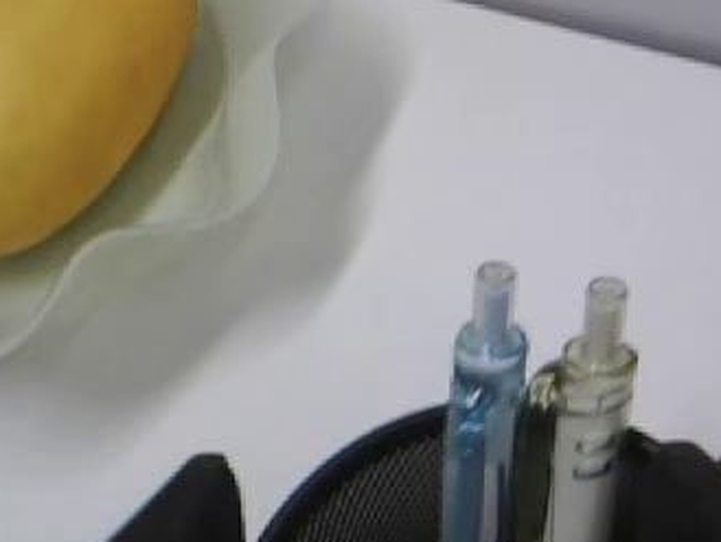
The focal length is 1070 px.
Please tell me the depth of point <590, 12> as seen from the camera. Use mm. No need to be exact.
I'd estimate 322 millimetres.
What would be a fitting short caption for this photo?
Pens in a holder near a wavy-edged dish
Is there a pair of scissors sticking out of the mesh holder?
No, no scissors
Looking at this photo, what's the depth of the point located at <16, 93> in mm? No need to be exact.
About 289 millimetres.
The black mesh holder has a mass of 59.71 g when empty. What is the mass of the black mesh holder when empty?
The empty black mesh holder has a mass of 59.71 g.
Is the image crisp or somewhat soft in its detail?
Somewhat soft and blurry
